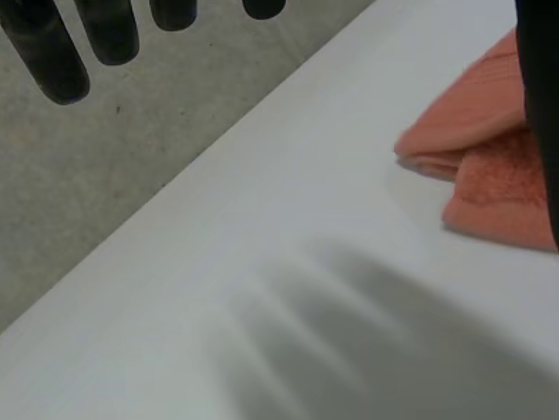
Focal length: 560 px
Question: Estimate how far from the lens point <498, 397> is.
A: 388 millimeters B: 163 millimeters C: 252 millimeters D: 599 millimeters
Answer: B

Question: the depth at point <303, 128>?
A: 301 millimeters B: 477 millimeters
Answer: B

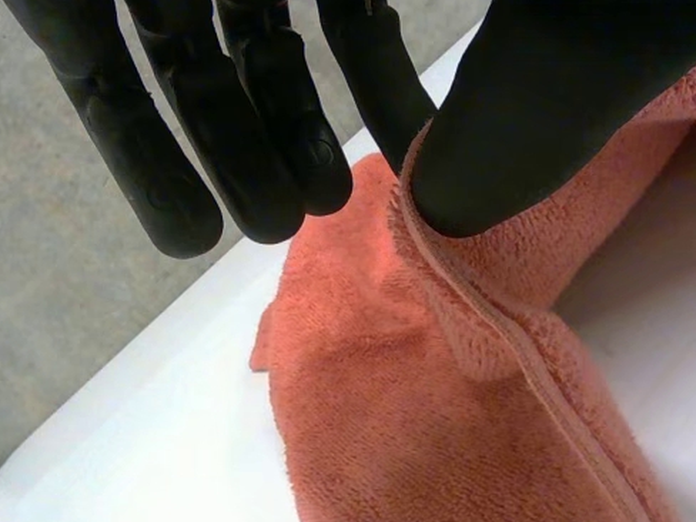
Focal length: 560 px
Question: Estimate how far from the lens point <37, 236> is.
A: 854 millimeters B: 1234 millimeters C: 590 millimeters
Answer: C

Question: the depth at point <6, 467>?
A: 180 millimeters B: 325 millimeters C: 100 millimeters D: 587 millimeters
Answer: D

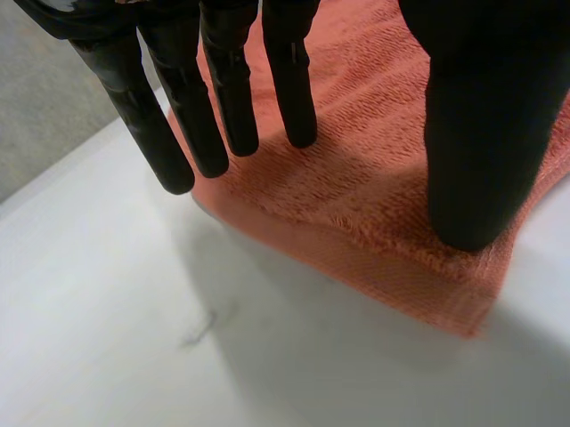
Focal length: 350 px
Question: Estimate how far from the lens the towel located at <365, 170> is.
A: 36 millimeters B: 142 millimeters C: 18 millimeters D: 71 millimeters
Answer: B

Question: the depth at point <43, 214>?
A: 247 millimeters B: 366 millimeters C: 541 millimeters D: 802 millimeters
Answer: B

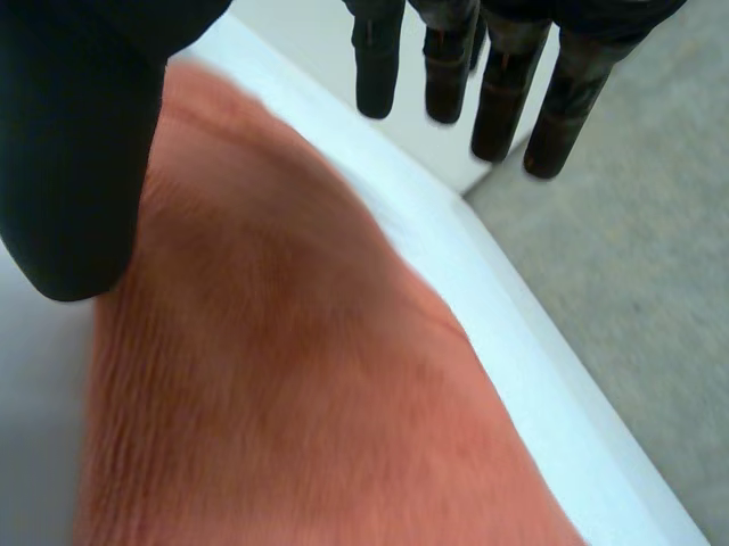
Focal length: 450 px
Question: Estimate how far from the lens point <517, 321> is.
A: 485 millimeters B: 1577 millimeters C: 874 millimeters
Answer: A

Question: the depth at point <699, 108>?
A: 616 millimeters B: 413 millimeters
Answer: A

